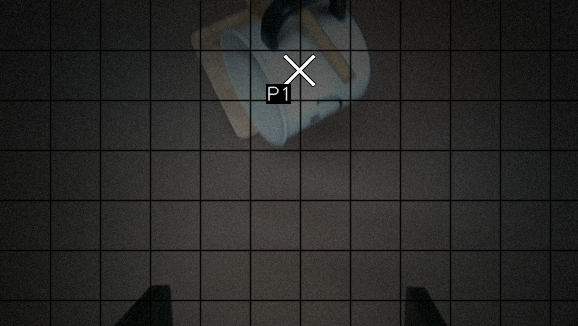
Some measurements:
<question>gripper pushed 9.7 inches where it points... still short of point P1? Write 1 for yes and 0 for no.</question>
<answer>0</answer>
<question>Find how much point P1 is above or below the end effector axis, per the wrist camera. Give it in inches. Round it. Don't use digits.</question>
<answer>Up four inches.</answer>
